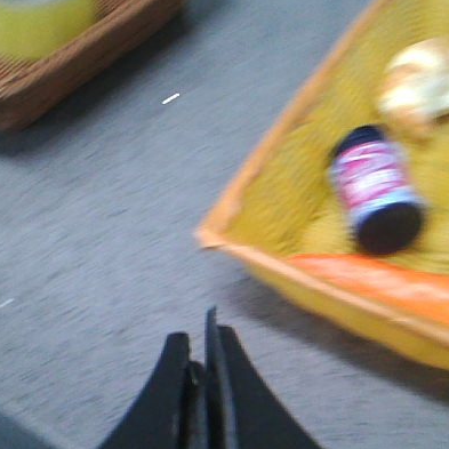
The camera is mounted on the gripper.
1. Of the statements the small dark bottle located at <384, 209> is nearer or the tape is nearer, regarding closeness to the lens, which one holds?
the small dark bottle is nearer
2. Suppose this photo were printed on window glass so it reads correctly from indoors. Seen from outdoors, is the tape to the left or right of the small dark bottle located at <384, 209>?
right
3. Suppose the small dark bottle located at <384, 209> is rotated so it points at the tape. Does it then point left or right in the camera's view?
left
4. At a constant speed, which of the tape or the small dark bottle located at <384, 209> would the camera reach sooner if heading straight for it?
the small dark bottle
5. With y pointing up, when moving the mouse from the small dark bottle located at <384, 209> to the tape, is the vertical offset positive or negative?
positive
